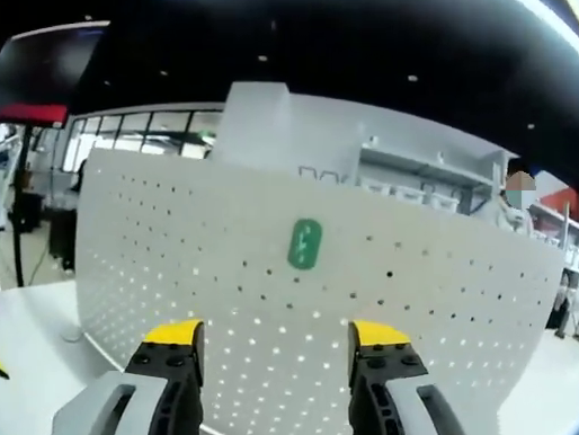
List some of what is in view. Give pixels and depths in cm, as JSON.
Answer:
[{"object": "white mounting plate", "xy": [362, 305], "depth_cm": 19.0}]

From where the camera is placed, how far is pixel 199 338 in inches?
3.60

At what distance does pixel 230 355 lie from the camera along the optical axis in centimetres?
21.9

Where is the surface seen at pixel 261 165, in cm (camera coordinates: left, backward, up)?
(30.5, -261.0, 58.5)

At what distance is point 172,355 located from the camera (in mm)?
70

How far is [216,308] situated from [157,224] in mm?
117

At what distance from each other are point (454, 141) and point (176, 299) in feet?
10.20

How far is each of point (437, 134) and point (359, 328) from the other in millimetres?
3008

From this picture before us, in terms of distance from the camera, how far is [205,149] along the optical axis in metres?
3.41

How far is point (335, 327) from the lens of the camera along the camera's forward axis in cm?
19.5

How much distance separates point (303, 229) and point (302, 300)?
0.06 m

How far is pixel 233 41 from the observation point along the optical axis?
198.4cm

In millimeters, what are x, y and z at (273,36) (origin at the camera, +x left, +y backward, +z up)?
(134, -1869, 1793)

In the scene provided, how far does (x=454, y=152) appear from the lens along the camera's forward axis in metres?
2.27

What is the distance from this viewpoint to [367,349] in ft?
0.27

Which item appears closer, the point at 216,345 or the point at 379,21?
the point at 216,345

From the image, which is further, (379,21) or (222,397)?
(379,21)

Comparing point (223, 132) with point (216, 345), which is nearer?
point (216, 345)
